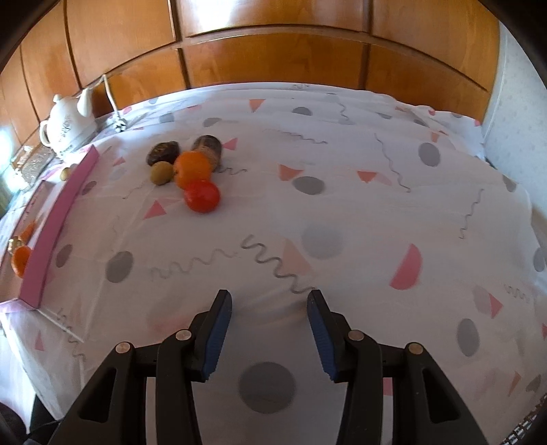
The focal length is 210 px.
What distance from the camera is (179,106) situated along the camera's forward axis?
0.35 meters

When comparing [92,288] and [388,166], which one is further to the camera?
[388,166]

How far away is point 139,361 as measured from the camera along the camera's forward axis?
2.39 inches

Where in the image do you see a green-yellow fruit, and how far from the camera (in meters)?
(161,173), 0.197 meters

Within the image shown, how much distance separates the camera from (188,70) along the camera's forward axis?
1.093ft

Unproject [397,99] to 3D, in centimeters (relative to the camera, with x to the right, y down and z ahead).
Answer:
(28.8, -31.3, 32.6)

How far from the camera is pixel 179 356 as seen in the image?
0.06 meters

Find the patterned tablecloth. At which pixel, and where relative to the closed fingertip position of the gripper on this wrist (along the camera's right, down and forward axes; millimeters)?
[342, 205], offset (63, -66, 44)

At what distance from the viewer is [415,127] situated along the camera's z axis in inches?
9.73

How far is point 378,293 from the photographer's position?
124 millimetres

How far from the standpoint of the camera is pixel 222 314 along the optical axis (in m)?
0.10

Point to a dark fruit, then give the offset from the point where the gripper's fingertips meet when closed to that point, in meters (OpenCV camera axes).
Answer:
(163, 151), offset (-0.127, -0.141, 0.084)

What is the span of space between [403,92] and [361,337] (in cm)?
50.6

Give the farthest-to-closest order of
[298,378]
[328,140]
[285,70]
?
1. [285,70]
2. [328,140]
3. [298,378]

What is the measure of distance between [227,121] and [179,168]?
156 mm

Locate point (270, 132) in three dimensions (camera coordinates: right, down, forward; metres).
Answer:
(0.002, -0.141, 0.254)

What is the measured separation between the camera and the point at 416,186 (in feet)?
0.60

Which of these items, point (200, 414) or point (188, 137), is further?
point (188, 137)

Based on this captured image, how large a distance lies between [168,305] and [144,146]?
27.2 centimetres

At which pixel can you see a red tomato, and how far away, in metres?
(202, 196), 0.165 metres
